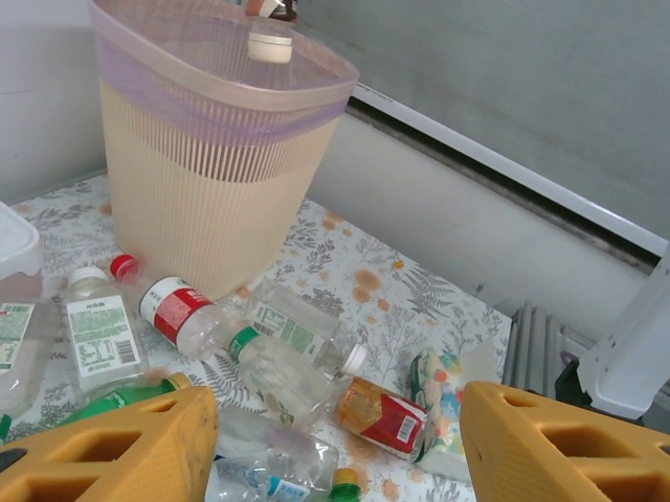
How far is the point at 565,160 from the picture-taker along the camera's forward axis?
69.0 cm

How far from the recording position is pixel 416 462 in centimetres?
45.7

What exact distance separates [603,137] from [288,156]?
20.77 inches

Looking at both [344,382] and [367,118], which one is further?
[367,118]

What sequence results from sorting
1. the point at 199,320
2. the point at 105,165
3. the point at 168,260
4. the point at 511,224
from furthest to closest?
the point at 511,224, the point at 105,165, the point at 168,260, the point at 199,320

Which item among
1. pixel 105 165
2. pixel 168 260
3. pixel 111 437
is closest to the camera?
pixel 111 437

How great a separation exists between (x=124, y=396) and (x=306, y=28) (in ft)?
2.327

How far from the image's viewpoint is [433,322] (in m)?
0.663

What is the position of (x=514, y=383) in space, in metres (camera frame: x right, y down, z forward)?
(0.282, 0.203, 0.627)

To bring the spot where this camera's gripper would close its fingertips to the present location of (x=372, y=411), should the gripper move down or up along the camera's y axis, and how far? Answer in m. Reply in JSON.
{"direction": "down", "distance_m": 0.137}

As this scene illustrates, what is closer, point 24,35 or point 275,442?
point 275,442

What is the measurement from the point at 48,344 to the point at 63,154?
1.228 ft

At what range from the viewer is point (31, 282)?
0.432 m

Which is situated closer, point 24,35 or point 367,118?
point 24,35

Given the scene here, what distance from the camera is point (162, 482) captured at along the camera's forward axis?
6.7 cm

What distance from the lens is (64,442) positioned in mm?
67

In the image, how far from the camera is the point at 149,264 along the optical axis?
52.3 cm

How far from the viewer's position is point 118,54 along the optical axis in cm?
37.3

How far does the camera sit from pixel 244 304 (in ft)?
1.851

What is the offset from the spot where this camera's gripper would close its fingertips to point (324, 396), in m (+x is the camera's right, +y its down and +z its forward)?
(-0.009, 0.117, 0.334)

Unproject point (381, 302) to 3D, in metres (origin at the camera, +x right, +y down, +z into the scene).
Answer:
(0.081, 0.082, 0.656)

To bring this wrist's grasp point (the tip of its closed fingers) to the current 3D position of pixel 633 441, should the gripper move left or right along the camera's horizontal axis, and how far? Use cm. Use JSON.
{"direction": "right", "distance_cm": 4.5}

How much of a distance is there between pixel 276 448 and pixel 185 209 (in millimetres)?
258

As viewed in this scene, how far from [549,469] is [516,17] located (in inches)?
29.03

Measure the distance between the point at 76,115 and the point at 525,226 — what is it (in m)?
0.799

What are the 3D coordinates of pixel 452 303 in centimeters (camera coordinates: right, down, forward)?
(21.2, 9.2, 71.5)

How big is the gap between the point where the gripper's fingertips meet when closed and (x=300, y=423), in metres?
0.347
